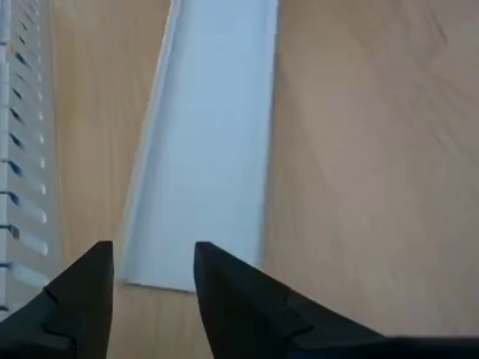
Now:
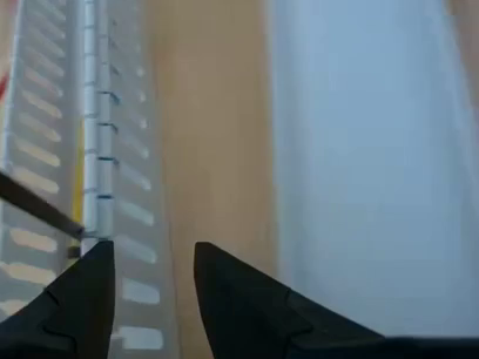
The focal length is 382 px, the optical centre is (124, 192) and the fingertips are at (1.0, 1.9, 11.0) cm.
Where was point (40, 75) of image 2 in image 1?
out of view
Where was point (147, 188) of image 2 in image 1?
[44, 252]
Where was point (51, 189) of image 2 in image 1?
out of view
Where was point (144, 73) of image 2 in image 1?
[47, 137]
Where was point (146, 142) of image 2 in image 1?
[44, 207]
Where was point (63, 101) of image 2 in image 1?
out of view
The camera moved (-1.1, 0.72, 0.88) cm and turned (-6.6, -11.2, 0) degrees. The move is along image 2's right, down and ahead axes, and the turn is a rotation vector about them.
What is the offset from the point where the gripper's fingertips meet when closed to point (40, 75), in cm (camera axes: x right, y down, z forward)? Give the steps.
Match in image 1: out of view, so can't triangulate
Depth by eye: about 19.4 cm
Right of the camera = (x - centre x) * depth / focal length = (40 - 124) * 19.4 / 382 = -4.3 cm
Down from the camera = (y - centre y) * depth / focal length = (75 - 192) * 19.4 / 382 = -5.9 cm
From the fingertips = (right, down, depth) - fingertips = (-4.3, -5.9, 19.4) - (1.0, 1.9, 11.0) = (-5.3, -7.8, 8.4) cm
Between the fingers? no
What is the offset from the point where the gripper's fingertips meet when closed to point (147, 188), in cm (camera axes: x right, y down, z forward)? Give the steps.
Match in image 1: (44, 252)
Lens distortion: small
Corrected for the turn = (44, 252) rotated by (6.6, 11.2, 0) degrees = (120, 207)
Disparity in x = 120 - 147 = -27 px
Pixels from centre = 120 - 124 = -4 px
Depth = (focal length * move right - pixels from centre * move ahead) / disparity = (382 * (-1.1) - (-4) * 0.88) / (-27) = (-420.2 - (-3.52)) / (-27) = -416.68 / (-27) = 15.4 cm
Right of the camera = (x - centre x) * depth / focal length = (147 - 124) * 15.4 / 382 = 0.9 cm
Down from the camera = (y - centre y) * depth / focal length = (188 - 192) * 15.4 / 382 = -0.2 cm
From the fingertips = (right, down, depth) - fingertips = (0.9, -0.2, 15.4) - (1.0, 1.9, 11.0) = (-0.1, -2.1, 4.4) cm
Between the fingers? no
